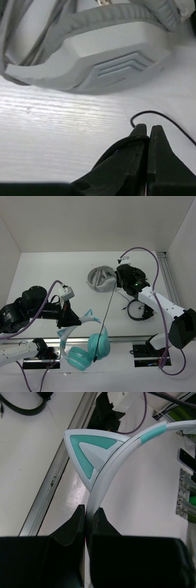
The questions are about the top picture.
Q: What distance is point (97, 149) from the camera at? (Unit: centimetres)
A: From the viewpoint of this photo, point (97, 149) is 33.0 cm away.
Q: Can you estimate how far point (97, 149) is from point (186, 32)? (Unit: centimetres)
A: In the real scene, point (186, 32) and point (97, 149) are separated by 16.4 cm, point to point.
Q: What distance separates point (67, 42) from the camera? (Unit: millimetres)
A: Point (67, 42) has a depth from the camera of 250 mm.
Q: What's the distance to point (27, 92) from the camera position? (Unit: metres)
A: In camera coordinates, point (27, 92) has a depth of 0.348 m.
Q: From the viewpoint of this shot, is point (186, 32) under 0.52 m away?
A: Yes.
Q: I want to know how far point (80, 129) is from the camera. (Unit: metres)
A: Point (80, 129) sits 0.335 m from the camera.
